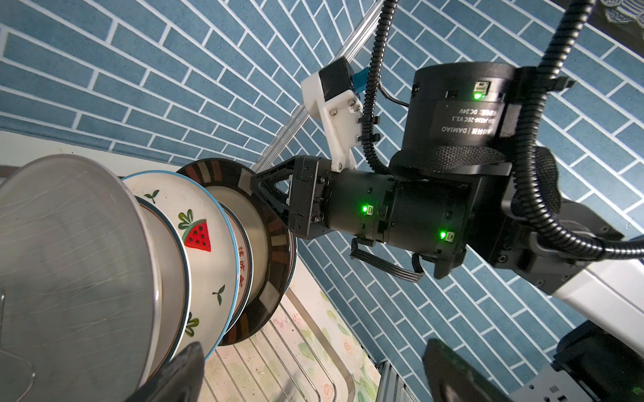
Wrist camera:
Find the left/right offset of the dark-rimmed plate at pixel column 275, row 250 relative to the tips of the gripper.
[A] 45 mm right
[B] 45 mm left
B
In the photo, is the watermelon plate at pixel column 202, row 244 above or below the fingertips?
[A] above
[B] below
A
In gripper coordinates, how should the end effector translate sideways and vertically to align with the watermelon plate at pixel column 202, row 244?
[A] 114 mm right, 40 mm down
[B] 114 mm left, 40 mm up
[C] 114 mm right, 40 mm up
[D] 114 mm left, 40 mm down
D
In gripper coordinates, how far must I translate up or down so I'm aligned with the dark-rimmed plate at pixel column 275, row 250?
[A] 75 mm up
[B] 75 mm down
B
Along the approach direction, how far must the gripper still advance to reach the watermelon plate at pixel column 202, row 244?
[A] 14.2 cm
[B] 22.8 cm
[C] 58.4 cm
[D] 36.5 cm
A
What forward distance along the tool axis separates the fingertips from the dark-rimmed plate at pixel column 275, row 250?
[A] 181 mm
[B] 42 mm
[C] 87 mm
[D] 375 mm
A
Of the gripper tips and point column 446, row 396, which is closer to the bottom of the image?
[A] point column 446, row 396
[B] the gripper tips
A
